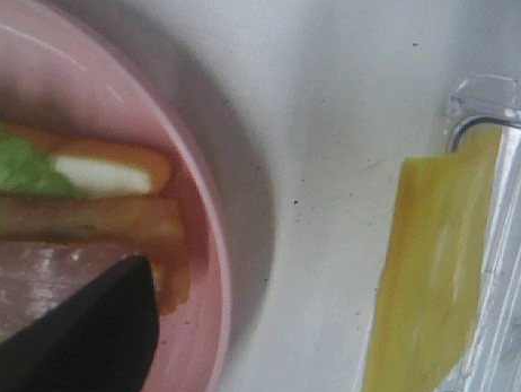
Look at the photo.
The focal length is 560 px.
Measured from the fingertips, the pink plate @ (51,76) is 0.141 m away.
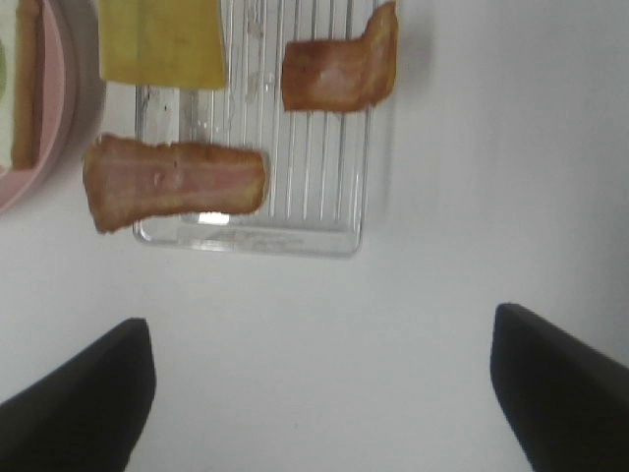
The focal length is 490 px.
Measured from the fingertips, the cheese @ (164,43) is 0.221 m away.
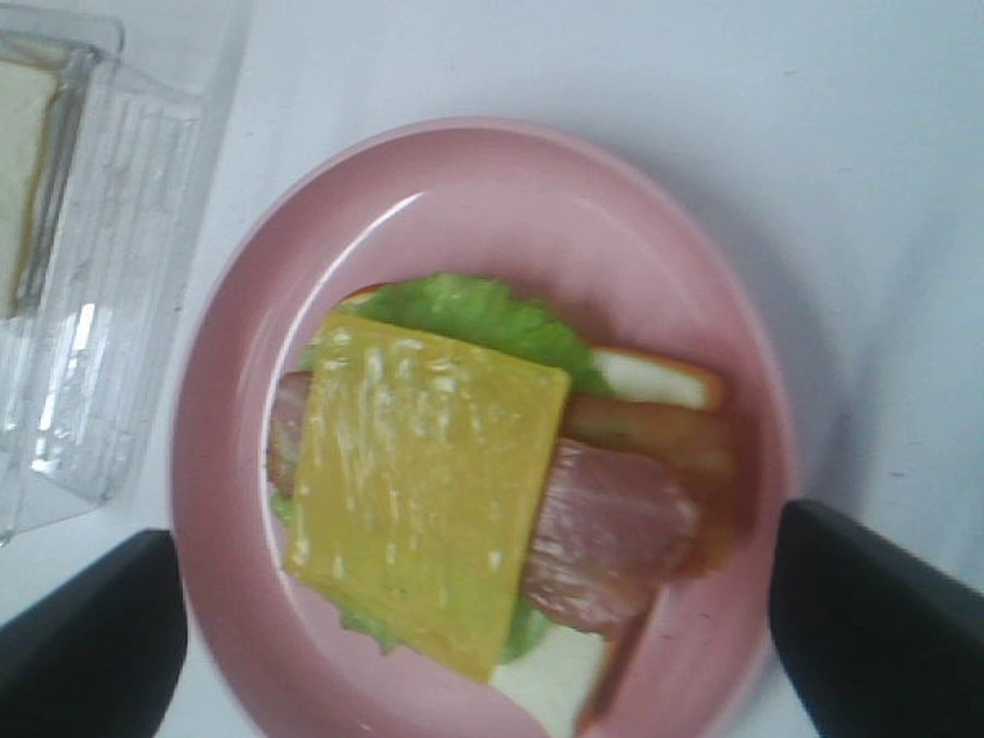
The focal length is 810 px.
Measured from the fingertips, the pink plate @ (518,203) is 0.158 m away.
